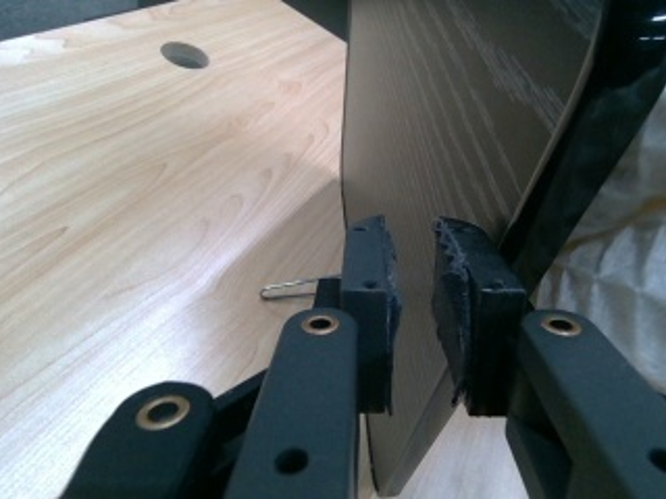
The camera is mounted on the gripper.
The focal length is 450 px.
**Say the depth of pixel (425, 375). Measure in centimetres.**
16.8

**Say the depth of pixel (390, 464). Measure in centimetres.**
23.0

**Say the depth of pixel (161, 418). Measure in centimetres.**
6.2

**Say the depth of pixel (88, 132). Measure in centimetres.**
38.1

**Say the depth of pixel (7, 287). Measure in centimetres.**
28.1

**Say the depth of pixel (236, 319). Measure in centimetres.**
32.0

